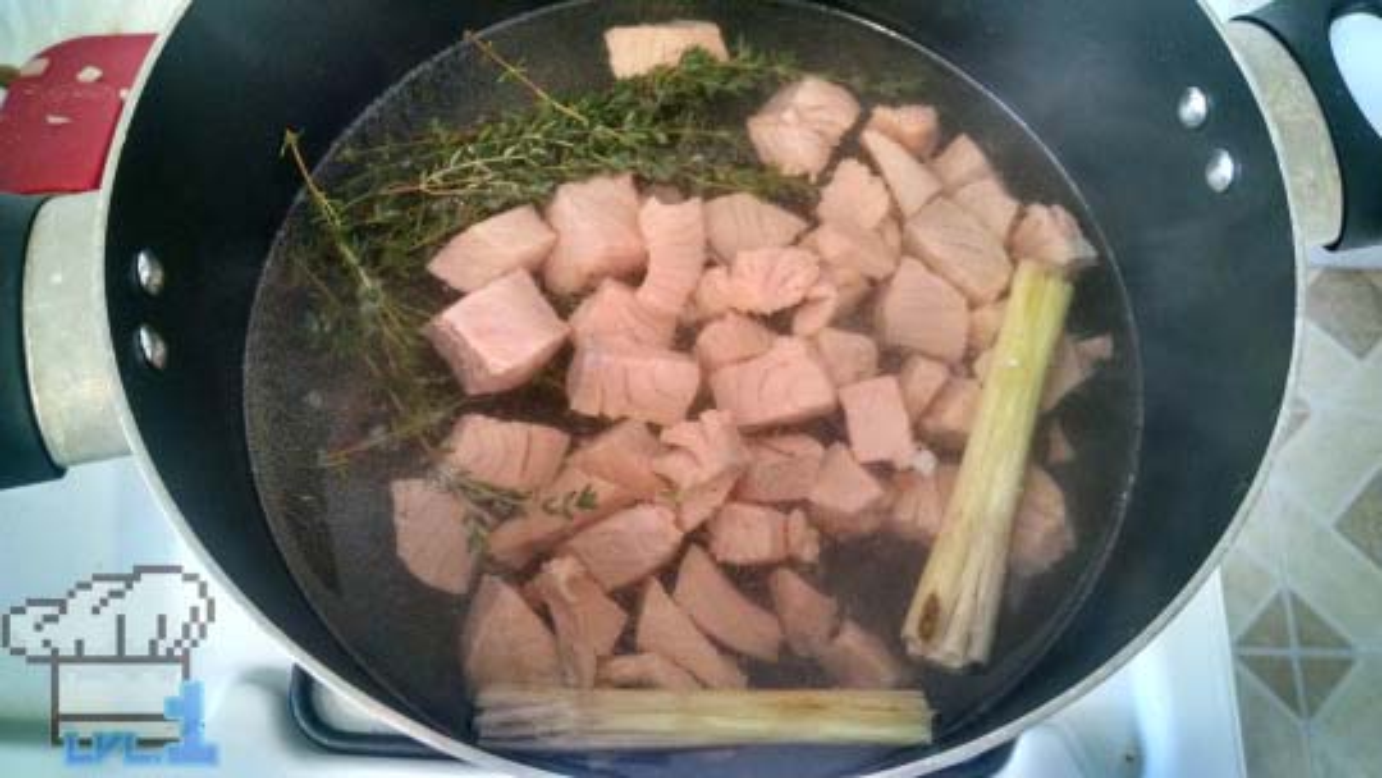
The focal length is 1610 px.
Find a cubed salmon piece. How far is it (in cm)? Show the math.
Location: (556, 518)
Edges: (490, 556), (618, 484)
Apparent size = √((618 - 490)² + (556 - 484)²) = 147 px
Physical size ≈ 3.4 cm
Depth = focal length · physical size / apparent size = 1610 · 3.4 / 147 = 37.2 cm
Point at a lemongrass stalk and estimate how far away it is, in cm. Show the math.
Location: (697, 717)
Edges: (477, 717), (927, 717)
Apparent size = 927 - 477 = 450 px
Physical size ≈ 9.9 cm
Depth = focal length · physical size / apparent size = 1610 · 9.9 / 450 = 35.4 cm
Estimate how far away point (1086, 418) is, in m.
0.412
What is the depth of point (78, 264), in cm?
34.3
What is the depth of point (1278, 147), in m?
0.362
